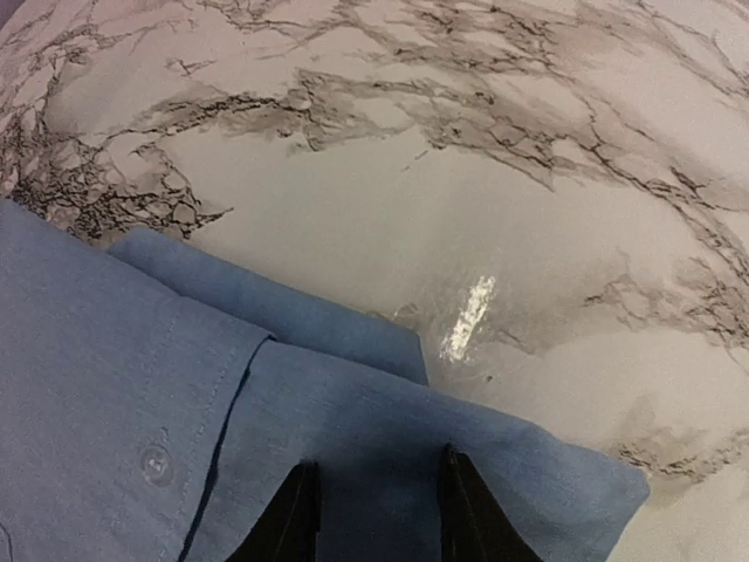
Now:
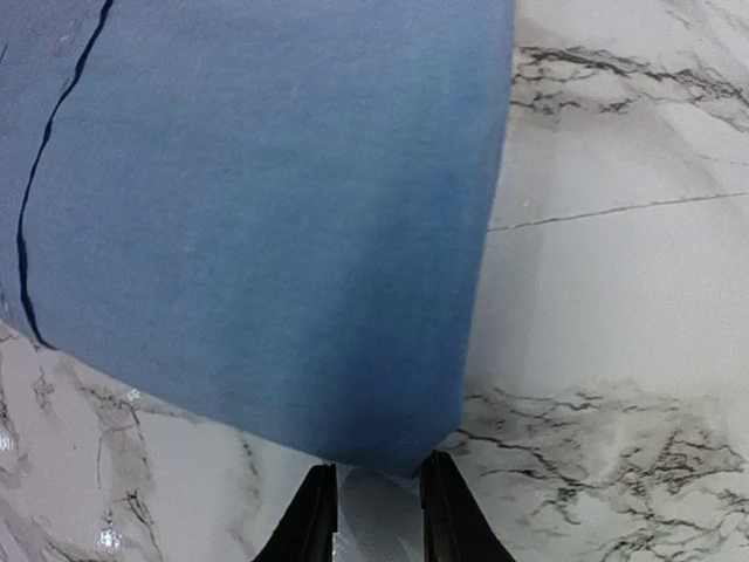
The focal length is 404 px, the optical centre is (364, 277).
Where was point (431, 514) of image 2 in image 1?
on the gripper
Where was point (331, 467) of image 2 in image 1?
on the gripper
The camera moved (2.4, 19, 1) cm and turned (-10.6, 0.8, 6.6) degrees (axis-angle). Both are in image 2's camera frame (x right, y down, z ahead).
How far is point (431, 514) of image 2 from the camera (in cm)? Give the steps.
Match in image 1: it moves with the camera, so can't triangulate
Estimated depth ~ 8.7 cm
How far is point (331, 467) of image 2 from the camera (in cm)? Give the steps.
Match in image 1: it moves with the camera, so can't triangulate
Estimated depth ~ 9.2 cm
